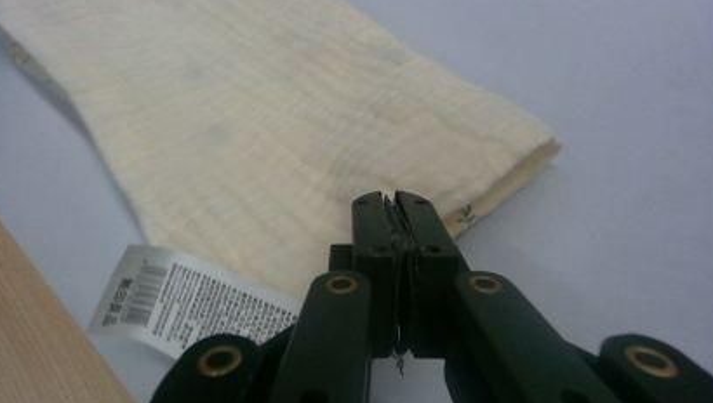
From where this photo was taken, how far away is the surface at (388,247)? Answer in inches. 3.1in
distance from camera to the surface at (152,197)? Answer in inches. 6.4in
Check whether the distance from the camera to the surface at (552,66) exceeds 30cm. no
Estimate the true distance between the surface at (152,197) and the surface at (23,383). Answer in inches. 3.1in
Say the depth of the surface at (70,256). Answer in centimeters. 15.5cm
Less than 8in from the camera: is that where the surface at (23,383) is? yes
